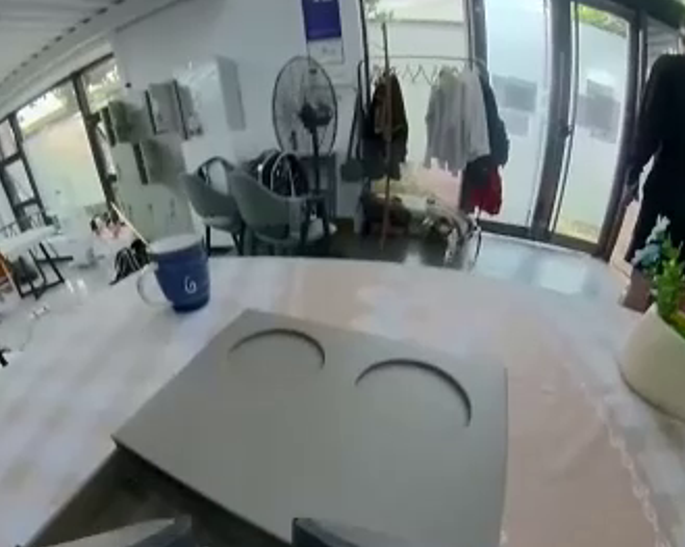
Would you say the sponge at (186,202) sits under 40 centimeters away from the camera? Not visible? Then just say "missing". missing
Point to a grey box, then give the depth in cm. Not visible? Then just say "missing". (334,427), 19 centimeters
